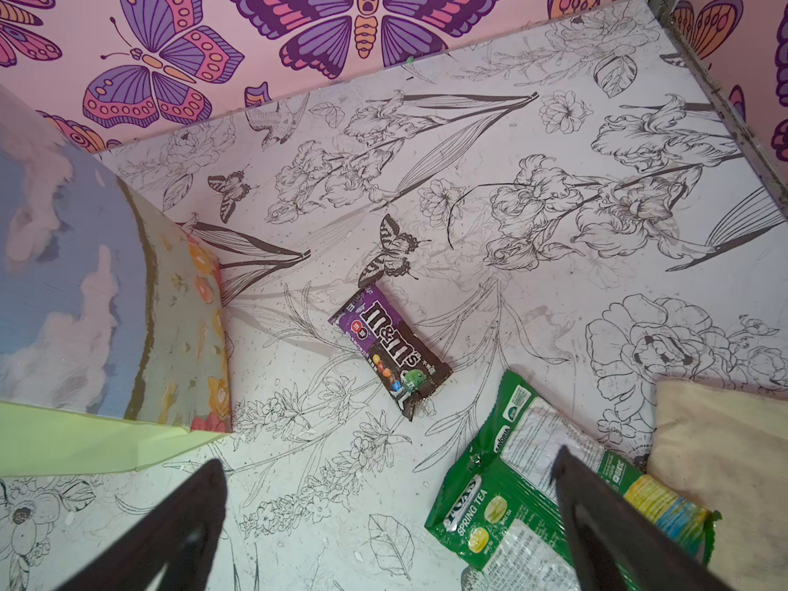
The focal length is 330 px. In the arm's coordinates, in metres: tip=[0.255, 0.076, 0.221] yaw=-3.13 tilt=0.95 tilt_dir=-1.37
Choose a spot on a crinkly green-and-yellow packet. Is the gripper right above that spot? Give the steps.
Crinkly green-and-yellow packet: pixel (492, 512)
Where the gripper would land: (453, 471)
Error right in the picture ≈ 0.028 m
Error up in the picture ≈ -0.024 m
Picture right, in the arm's axes = (cos(yaw), sin(yaw)) = (cos(-3.13), sin(-3.13)) = (-1.000, -0.012)
Picture up, in the arm's axes = (-sin(yaw), cos(yaw)) = (0.012, -1.000)
Move = error right * picture right + error up * picture up = 0.028 * (-1.000, -0.012) + (-0.024) * (0.012, -1.000) = (-0.028, 0.024) m
Target = tip + move = (0.255, 0.076) + (-0.028, 0.024) = (0.227, 0.100) m
Distance to move = sqrt((-0.028)^2 + 0.024^2) = 0.037 m
Lined up (within 0.02 m)? 0.037 >= 0.02, so no
